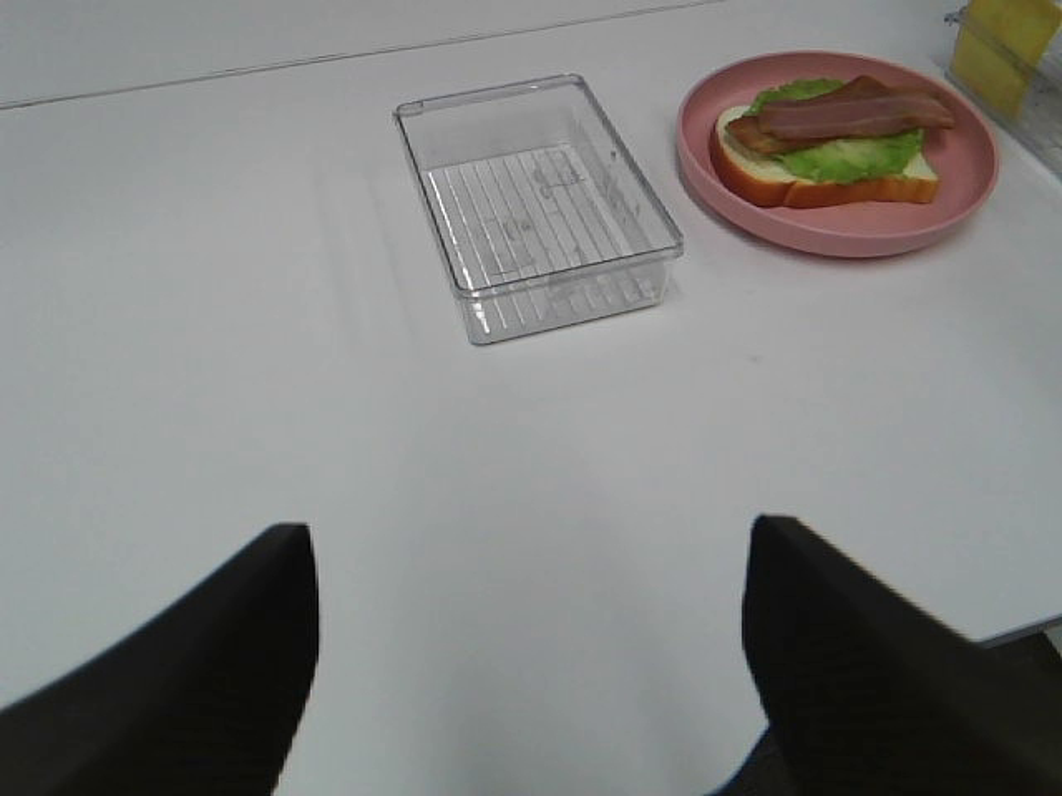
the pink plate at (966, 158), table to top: 2.8 centimetres
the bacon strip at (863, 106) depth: 55.3 centimetres
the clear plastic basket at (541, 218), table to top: 4.8 centimetres
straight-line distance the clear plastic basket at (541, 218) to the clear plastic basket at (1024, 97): 35.5 centimetres
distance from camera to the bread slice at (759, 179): 53.3 centimetres
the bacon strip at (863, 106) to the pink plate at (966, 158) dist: 7.8 centimetres
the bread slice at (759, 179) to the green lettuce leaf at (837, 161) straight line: 5.3 centimetres
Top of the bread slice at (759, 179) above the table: 2.5 centimetres
